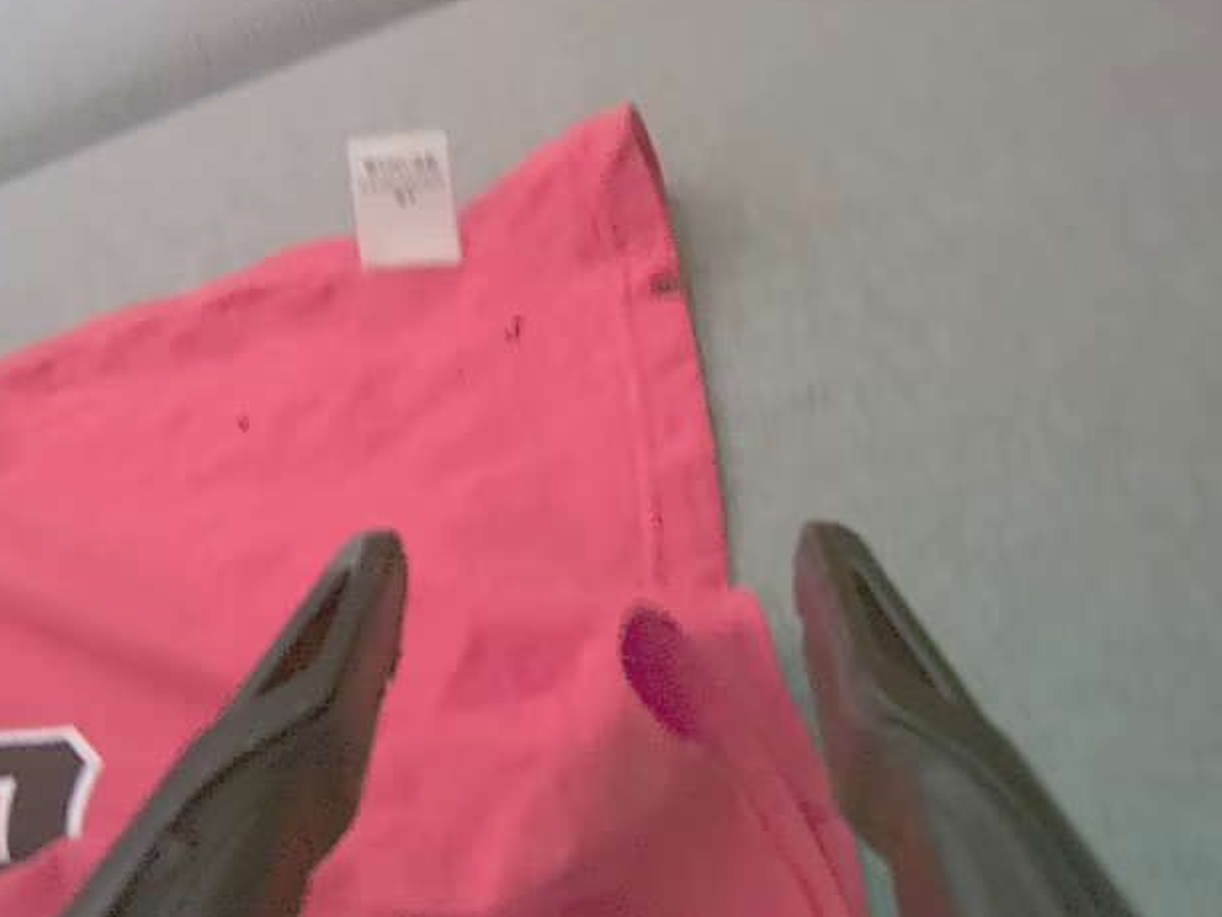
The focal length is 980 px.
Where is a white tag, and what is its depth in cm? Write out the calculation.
Pixel: (401, 164)
Edge pixels: (397, 135), (411, 266)
Size in the image = √((411 − 397)² + (266 − 135)²) = 132 px
Actual size ≈ 3.3 cm
Depth = focal length × actual size / size in the image = 980 × 3.3 / 132 = 24.5 cm
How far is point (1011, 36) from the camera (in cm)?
26.8
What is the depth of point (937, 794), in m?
0.076
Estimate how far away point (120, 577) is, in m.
0.221
